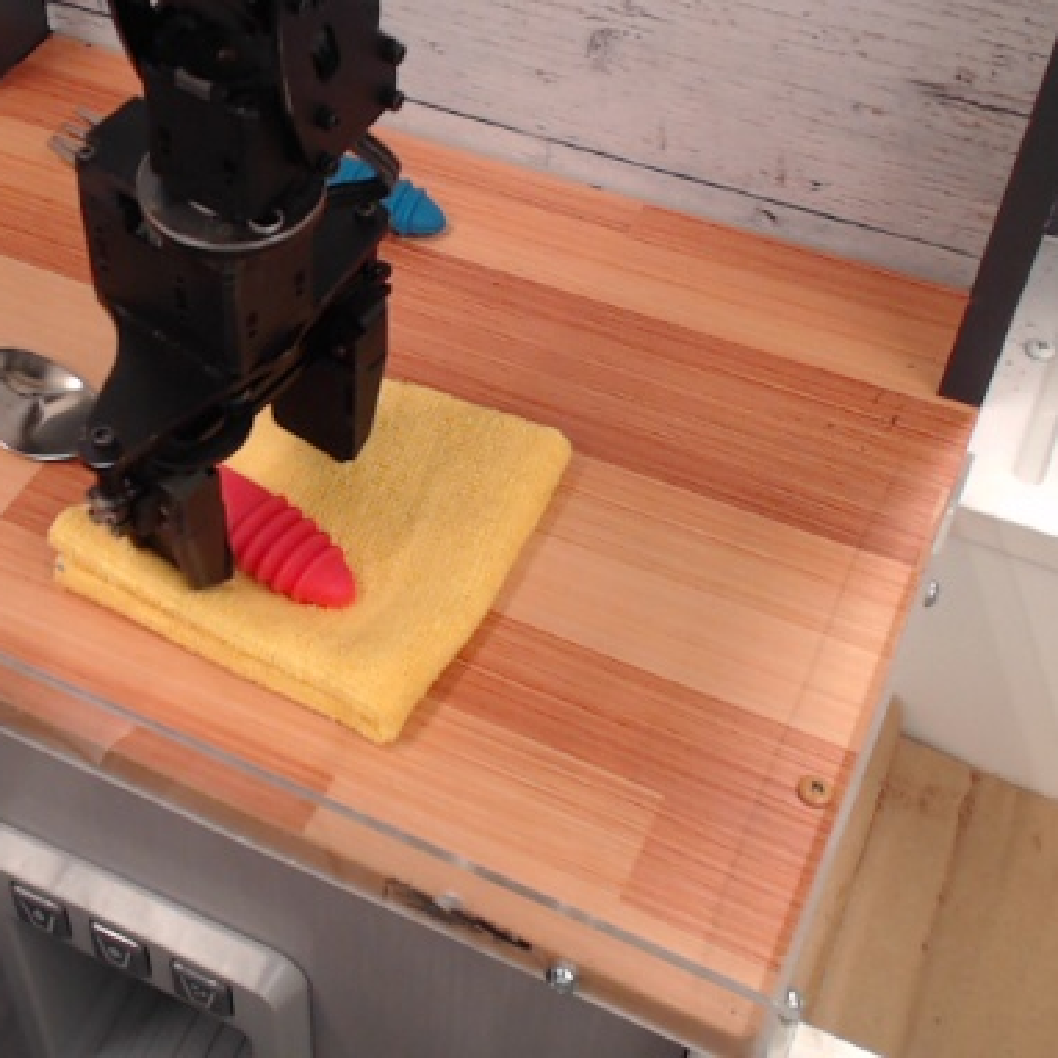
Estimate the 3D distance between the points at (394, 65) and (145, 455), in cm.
10.3
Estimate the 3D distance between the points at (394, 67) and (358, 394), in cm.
10.3
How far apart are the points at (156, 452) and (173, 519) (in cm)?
1.7
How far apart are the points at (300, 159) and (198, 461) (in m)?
0.080
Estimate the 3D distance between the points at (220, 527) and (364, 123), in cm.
10.7
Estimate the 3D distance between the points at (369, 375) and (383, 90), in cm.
9.7
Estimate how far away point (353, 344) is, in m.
0.415
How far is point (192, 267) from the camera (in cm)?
36.1
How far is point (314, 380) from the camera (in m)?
0.437
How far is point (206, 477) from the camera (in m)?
0.381
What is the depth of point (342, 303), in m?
0.414
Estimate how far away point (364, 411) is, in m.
0.437
